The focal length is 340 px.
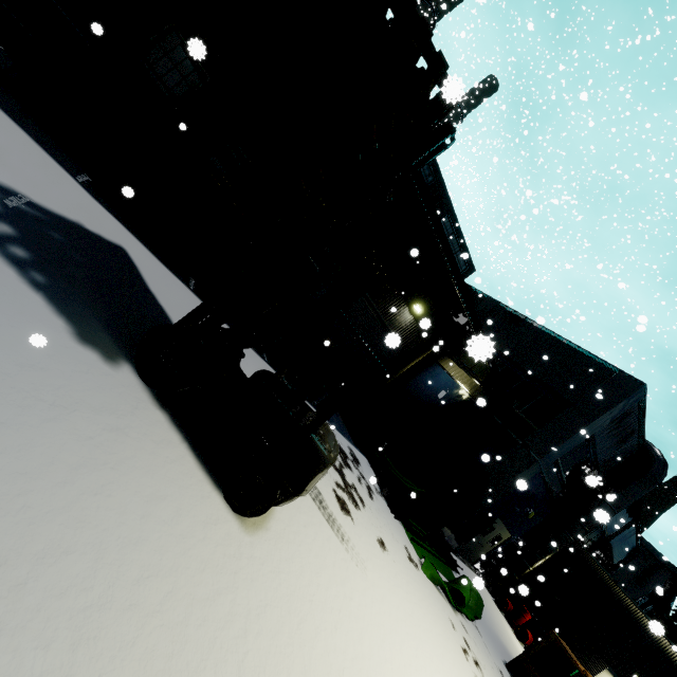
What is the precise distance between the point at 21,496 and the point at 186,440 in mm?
1740

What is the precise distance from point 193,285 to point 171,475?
5.26 m

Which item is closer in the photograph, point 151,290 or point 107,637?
point 107,637

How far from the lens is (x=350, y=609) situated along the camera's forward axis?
4434 mm

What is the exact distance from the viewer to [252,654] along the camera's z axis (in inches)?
106

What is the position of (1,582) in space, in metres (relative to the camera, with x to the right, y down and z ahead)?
(-1.70, 1.23, 1.71)

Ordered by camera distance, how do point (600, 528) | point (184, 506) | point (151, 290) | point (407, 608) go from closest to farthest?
1. point (184, 506)
2. point (151, 290)
3. point (407, 608)
4. point (600, 528)

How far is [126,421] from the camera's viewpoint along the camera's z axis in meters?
3.14

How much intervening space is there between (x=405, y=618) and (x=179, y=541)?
5017 millimetres

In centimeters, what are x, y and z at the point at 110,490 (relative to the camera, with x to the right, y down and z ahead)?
(-172, 114, 255)

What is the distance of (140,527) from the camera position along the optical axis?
2.57 meters

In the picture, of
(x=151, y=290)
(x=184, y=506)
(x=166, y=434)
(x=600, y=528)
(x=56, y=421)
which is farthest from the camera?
(x=600, y=528)

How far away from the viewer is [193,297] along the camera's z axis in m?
6.98

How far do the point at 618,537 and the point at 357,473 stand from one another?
24728mm

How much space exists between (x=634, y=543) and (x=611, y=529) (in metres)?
6.83

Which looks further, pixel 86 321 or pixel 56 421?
pixel 86 321

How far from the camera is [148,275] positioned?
5.75 meters

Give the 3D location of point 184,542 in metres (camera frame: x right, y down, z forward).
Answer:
(-1.29, 1.70, 2.83)

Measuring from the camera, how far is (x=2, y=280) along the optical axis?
2.95 meters

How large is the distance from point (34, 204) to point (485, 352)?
5351mm

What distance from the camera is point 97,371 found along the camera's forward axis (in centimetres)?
323

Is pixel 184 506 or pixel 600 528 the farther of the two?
pixel 600 528

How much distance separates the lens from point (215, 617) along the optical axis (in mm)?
2623
